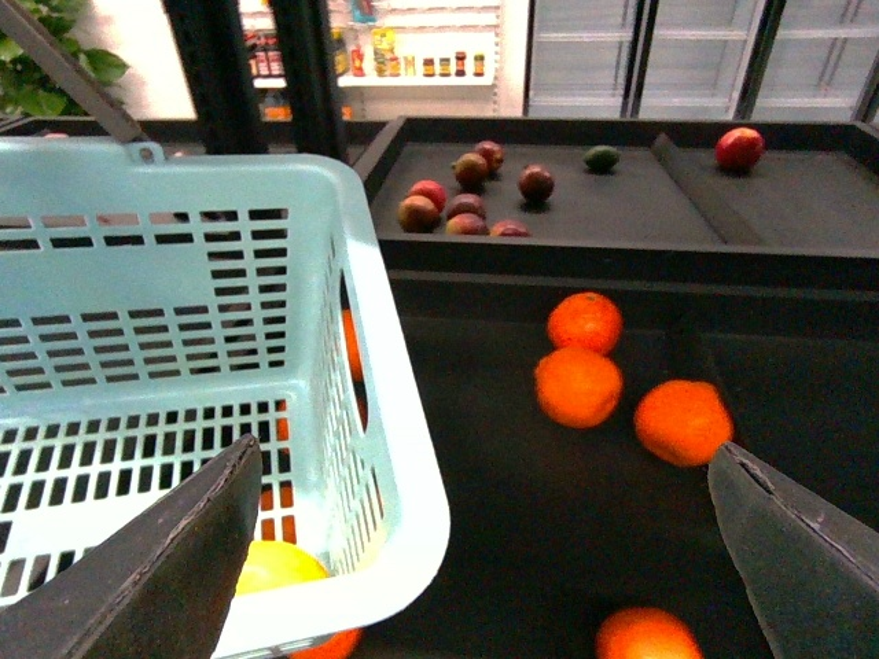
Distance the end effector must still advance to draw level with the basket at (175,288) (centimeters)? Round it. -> About 27 cm, forward only.
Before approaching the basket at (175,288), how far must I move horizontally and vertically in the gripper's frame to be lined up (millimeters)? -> Shift 193 mm left and 92 mm down.
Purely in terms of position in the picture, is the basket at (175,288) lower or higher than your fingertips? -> The basket at (175,288) is higher in the picture.
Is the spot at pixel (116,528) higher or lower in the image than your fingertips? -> In the image, the spot at pixel (116,528) appears lower than the fingertips.
